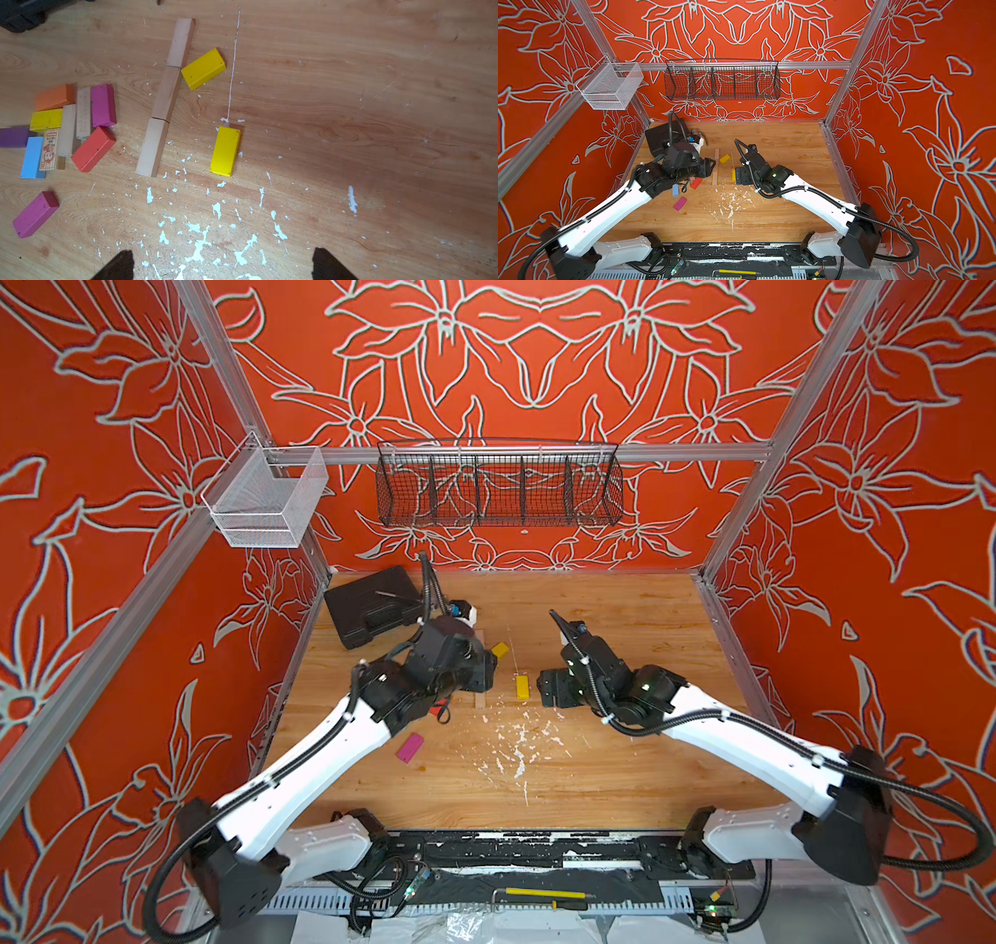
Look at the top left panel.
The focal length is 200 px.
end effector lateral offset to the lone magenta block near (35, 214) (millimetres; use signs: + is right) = -272
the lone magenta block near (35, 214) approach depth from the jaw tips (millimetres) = 155
